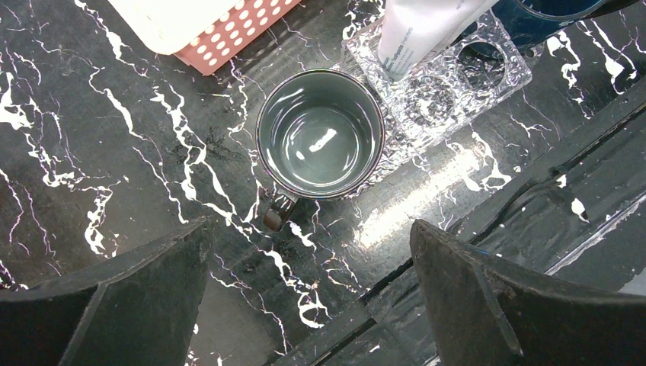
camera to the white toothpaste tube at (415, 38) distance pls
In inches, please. about 7.6 in
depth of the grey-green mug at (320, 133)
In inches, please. about 12.3 in
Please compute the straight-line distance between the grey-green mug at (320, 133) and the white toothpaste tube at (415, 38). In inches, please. about 5.3 in
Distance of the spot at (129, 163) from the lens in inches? about 12.6 in
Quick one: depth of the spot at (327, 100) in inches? about 10.8 in
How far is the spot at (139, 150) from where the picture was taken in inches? about 12.6 in
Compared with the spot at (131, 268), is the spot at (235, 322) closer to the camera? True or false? false
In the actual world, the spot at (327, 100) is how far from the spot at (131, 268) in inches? about 8.6 in
